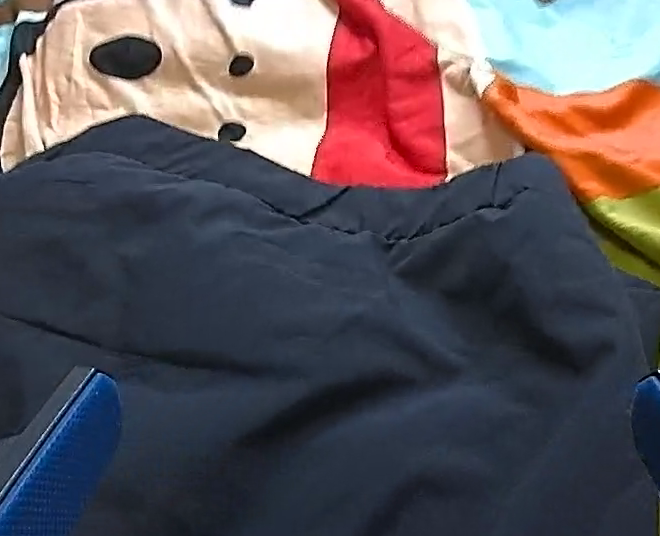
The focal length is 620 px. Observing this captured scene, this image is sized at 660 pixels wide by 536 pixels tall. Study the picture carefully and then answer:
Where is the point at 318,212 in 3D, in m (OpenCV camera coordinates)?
(-0.006, -0.027, 0.296)

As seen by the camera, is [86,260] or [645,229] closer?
[86,260]

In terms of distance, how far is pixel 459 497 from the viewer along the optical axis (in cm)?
18.0

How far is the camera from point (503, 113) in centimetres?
36.8

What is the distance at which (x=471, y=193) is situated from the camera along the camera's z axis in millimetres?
284

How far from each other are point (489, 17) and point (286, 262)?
434mm

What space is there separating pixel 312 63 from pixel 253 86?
0.201 feet

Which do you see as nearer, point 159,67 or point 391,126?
point 391,126

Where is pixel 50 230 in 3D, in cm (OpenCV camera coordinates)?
(-12.2, -1.4, 24.7)

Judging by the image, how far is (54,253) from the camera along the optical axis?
0.239m

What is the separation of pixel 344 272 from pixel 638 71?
36.6cm

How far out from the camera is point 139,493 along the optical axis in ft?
0.583

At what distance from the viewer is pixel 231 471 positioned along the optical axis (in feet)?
0.617

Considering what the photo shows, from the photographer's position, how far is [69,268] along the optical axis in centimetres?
23.5

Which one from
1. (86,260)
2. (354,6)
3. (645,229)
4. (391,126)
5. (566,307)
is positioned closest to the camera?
(566,307)

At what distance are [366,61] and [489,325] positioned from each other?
37.3cm

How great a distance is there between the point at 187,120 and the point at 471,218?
385 mm

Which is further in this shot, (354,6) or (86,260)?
(354,6)

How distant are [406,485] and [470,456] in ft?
0.075

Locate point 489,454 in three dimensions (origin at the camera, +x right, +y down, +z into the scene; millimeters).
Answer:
(50, 61, 188)

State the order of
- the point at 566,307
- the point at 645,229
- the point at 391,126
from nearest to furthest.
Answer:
1. the point at 566,307
2. the point at 645,229
3. the point at 391,126

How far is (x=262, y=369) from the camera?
210 millimetres

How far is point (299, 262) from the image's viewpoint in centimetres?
24.8
